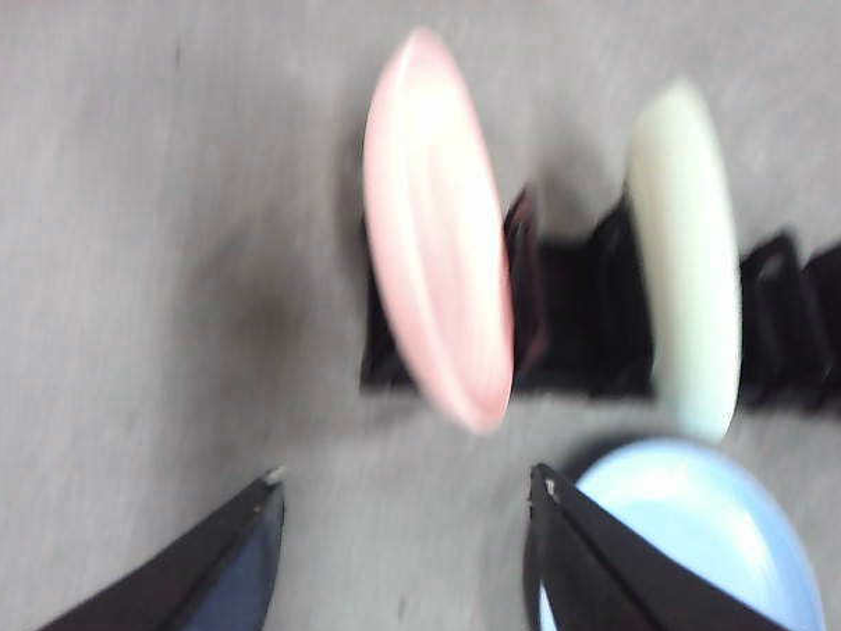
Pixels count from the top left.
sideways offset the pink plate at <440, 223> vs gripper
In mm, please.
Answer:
Best guess: 16 mm right.
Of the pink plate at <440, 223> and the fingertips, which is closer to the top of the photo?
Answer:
The pink plate at <440, 223> is closer to the top edge than the fingertips.
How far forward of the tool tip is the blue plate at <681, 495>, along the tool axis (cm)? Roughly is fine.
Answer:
Still 26 cm.
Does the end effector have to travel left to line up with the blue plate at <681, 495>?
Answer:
No.
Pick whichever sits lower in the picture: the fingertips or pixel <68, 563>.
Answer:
In the picture, pixel <68, 563> appears lower than the fingertips.
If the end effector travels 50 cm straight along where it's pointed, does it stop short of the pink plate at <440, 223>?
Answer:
No.
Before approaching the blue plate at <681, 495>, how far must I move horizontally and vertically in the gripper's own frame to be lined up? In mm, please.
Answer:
Move the gripper 183 mm right and 181 mm down.
